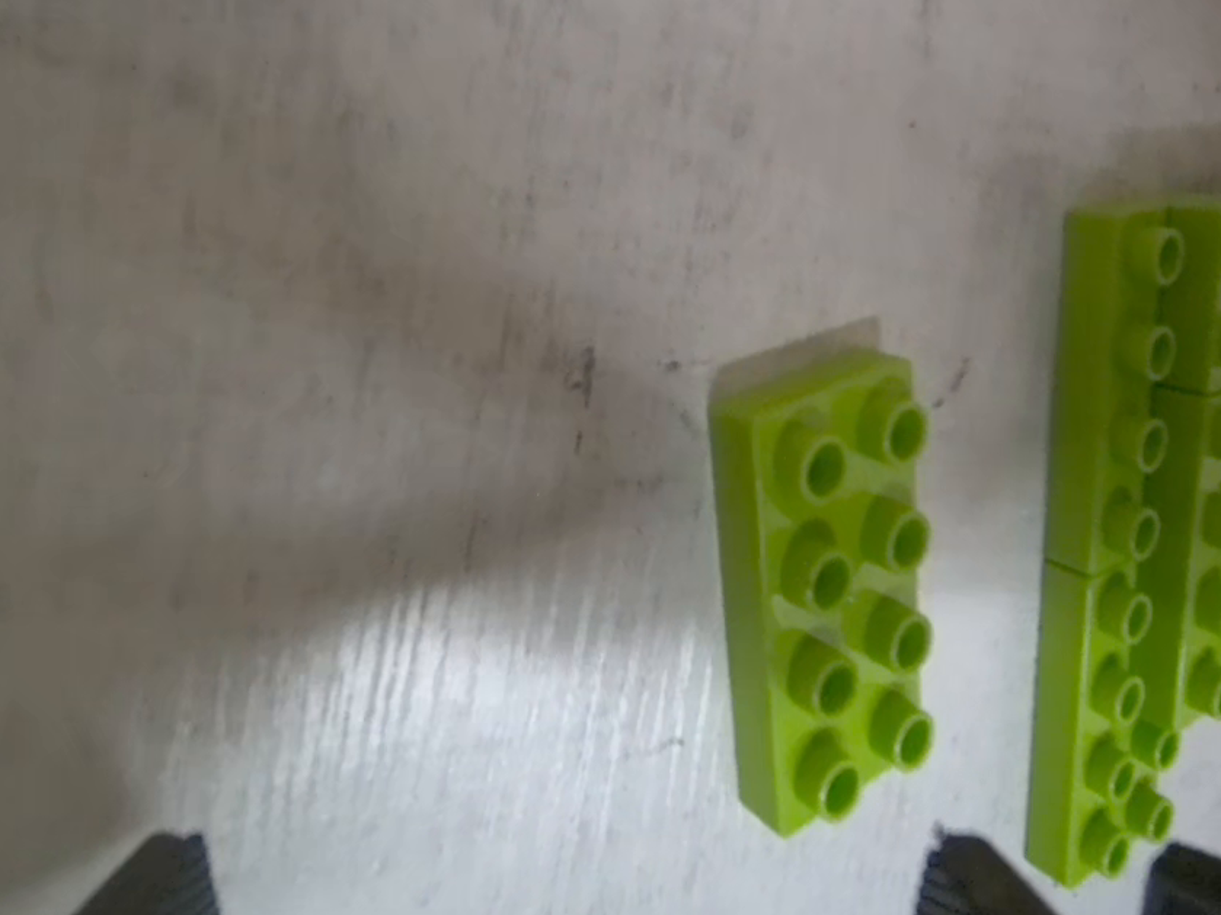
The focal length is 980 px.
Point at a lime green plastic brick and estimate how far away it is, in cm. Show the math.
Pixel: (821, 437)
Endpoints: (814, 366), (850, 811)
Span in the image = sqrt((850 - 814)**2 + (811 - 366)**2) = 446 px
Real span ~ 6.3 cm
Distance = focal length * real span / span in the image = 980 * 6.3 / 446 = 13.8 cm
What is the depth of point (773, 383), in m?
0.141
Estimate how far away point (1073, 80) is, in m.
0.168
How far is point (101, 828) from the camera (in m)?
0.102
